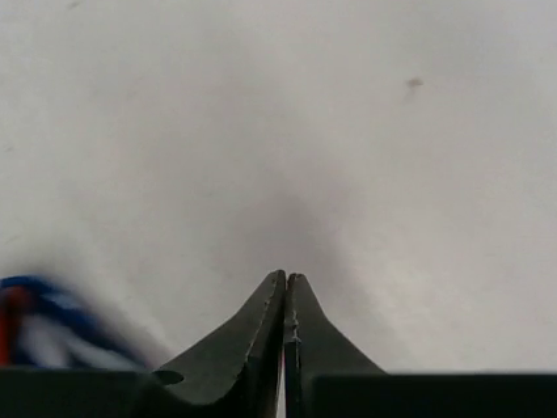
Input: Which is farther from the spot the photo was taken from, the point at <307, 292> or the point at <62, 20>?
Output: The point at <62, 20>.
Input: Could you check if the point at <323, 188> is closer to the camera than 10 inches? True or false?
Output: True.
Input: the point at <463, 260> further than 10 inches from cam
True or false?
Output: False.
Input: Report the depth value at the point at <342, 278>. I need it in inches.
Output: About 8.0 inches.
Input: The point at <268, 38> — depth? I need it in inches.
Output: About 8.2 inches.
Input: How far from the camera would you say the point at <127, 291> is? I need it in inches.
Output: About 8.1 inches.
